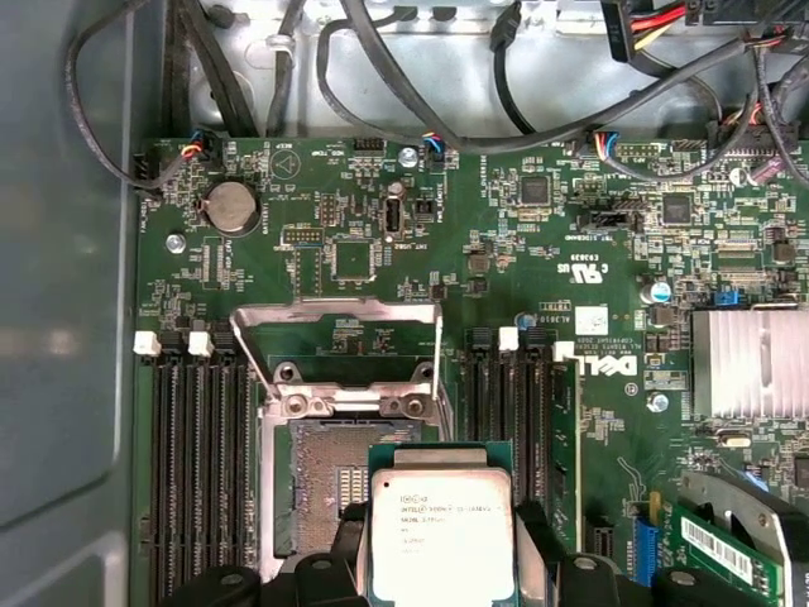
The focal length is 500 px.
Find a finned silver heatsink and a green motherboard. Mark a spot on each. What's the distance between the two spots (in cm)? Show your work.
Finned silver heatsink: at (751, 353), depth ≈ 18.9 cm
Green motherboard: at (546, 245), depth ≈ 20.3 cm
Gap in the image plane ≈ 8.6 cm
Depth gap = 20.3 − 18.9 = 1.4 cm
Straight-line distance = √(gap in the image plane² + depth gap²) = √(8.6² + 1.4²) = 8.7 cm
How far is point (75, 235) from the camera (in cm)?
17.0
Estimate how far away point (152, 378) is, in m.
0.197
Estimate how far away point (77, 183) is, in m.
0.171
